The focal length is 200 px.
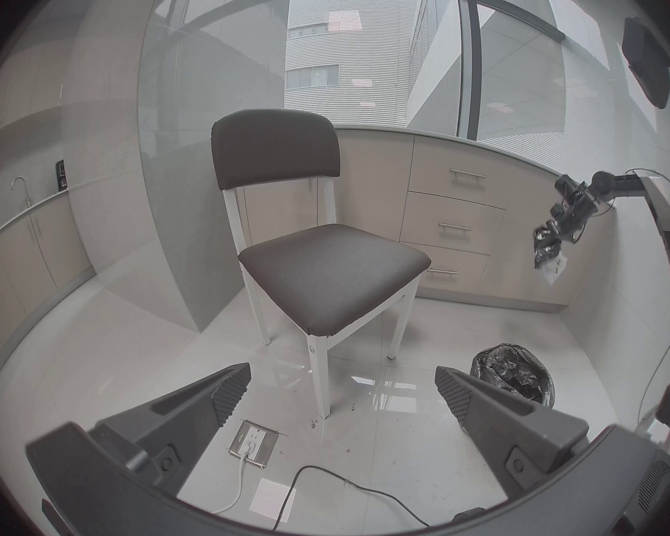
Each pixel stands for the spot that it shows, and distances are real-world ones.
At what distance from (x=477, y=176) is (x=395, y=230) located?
412 millimetres

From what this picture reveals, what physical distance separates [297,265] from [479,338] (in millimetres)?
907

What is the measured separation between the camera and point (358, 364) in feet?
2.245

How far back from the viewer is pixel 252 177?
0.450 metres

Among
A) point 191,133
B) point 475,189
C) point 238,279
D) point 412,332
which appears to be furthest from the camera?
point 238,279

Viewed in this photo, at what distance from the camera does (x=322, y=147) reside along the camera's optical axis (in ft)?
1.808

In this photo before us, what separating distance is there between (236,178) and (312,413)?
69.4cm

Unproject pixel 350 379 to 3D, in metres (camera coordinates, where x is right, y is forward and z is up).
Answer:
(0.054, 0.629, -0.391)

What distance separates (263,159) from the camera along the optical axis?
0.449 meters

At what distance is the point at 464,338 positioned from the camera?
77.2 cm

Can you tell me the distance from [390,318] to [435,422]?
495mm

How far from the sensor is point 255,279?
40.8 cm

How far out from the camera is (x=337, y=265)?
1.349 feet

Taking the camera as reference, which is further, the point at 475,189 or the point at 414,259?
the point at 475,189

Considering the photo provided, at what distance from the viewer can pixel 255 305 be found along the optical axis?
0.632 m

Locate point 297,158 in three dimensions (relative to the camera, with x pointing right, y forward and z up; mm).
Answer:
(-106, 512, 310)

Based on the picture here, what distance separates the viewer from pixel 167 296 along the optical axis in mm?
676

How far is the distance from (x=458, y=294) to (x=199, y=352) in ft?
4.219

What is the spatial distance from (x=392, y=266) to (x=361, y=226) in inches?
19.18

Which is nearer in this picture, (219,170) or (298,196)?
(219,170)

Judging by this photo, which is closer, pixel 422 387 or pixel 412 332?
pixel 422 387

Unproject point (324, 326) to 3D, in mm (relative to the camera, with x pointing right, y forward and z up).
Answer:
(-15, 281, -86)

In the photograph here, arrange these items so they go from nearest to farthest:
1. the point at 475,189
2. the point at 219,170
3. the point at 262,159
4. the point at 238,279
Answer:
1. the point at 219,170
2. the point at 262,159
3. the point at 475,189
4. the point at 238,279
